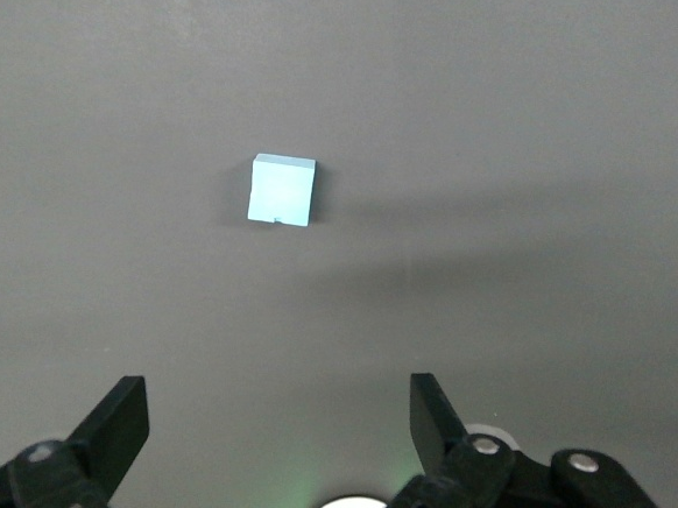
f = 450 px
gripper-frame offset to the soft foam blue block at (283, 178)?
0.015 m left; 0.091 m up; 0.287 m forward
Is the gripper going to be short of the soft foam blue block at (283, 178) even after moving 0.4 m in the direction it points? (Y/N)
N
